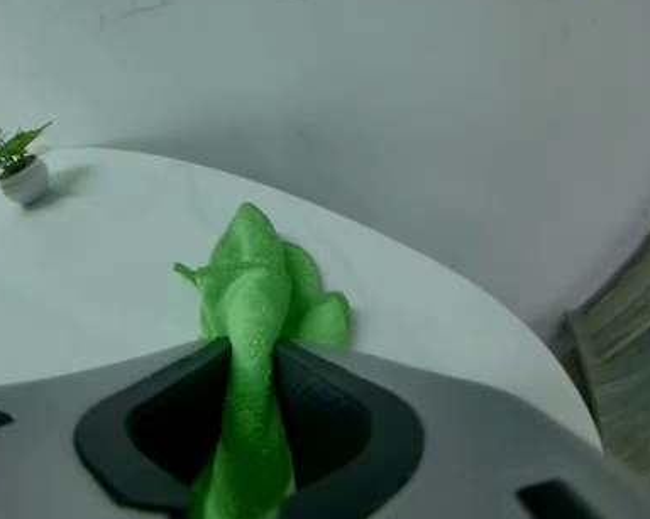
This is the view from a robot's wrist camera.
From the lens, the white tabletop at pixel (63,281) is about 13cm away.
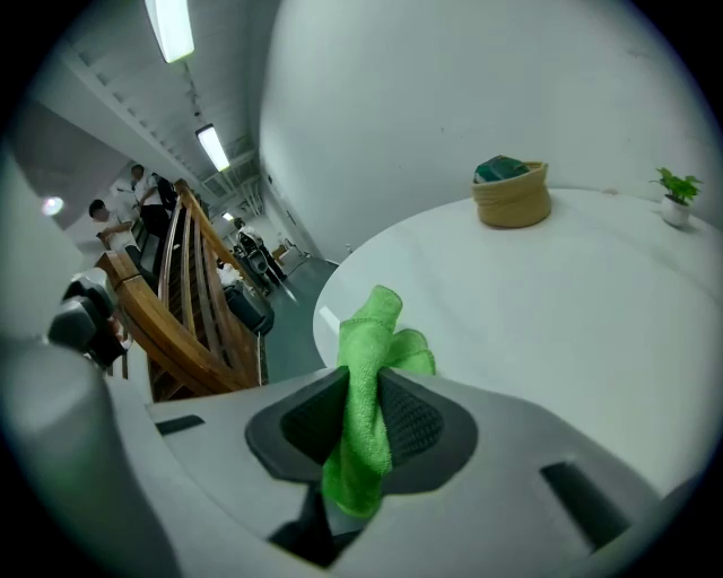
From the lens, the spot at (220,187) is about 269cm away.
